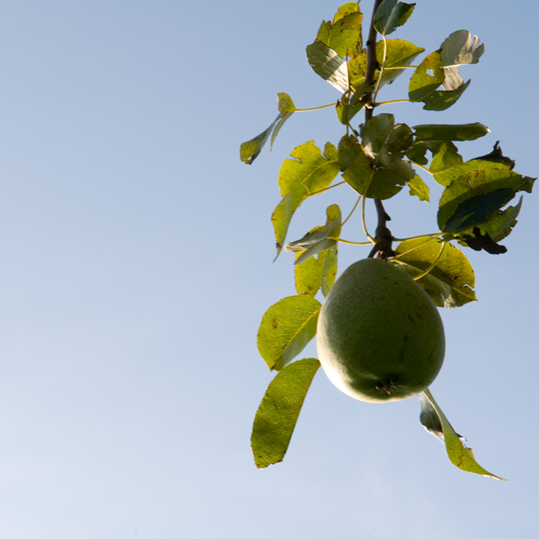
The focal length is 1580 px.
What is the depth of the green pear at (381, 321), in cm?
82.8
